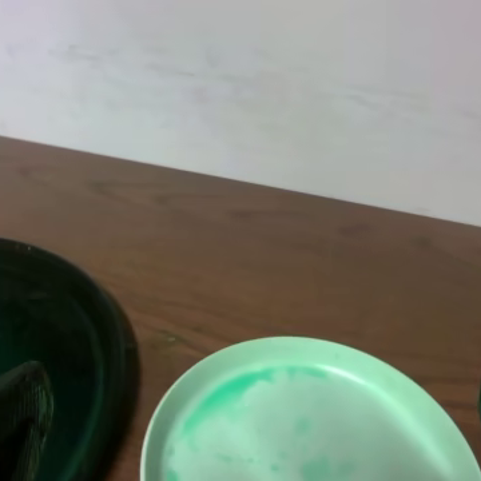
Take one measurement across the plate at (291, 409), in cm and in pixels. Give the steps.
True span ≈ 18.2 cm
Opposite edges: (156, 408), (441, 408)
Span in the image = 441 − 156 = 285 px
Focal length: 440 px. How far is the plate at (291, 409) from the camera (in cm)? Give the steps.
Depth = focal length × true span / span in the image = 440 × 18.2 / 285 = 28.1 cm
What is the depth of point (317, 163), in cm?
59.6
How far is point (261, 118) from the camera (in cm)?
58.5
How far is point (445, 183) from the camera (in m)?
0.570
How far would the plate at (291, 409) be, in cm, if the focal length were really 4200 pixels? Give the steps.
Depth = focal length × true span / span in the image = 4200 × 18.2 / 285 = 268.2 cm
